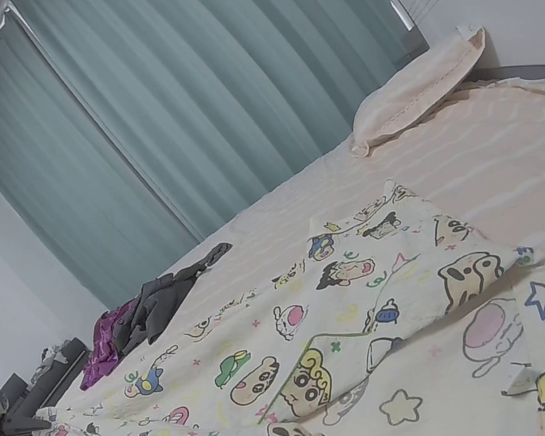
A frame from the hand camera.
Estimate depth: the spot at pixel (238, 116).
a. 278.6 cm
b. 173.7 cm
b
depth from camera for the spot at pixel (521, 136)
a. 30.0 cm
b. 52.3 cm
a
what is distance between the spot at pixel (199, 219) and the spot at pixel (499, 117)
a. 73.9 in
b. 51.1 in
a
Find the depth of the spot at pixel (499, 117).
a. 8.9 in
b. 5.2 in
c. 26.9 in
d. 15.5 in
d
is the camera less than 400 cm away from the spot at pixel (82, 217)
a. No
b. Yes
b
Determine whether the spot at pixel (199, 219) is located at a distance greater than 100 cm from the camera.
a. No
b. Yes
b
